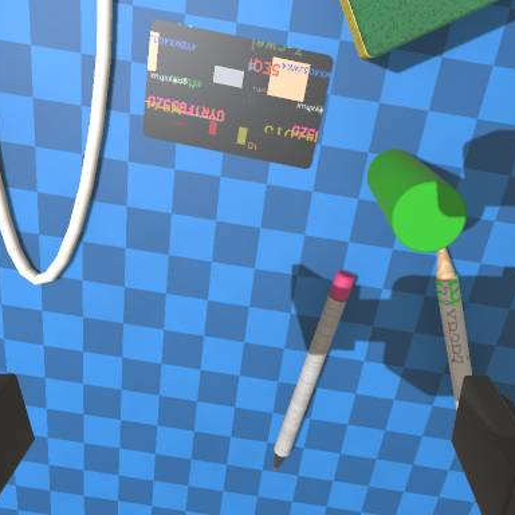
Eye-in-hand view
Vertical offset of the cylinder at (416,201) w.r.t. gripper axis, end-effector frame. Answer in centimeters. The TCP, moving up or down in the tool frame to center on the cylinder at (416,201), needs to go 2.5 centimetres up.
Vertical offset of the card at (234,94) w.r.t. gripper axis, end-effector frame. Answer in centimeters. The TCP, moving up or down in the tool frame to center on the card at (234,94), needs to go 5.3 centimetres up.
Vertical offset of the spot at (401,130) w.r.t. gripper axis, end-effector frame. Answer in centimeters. The TCP, moving up or down in the tool frame to center on the spot at (401,130), needs to go 3.7 centimetres up.
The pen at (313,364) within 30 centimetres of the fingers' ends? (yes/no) yes
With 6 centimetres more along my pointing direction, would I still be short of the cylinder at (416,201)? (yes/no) yes
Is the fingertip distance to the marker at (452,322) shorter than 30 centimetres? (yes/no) yes
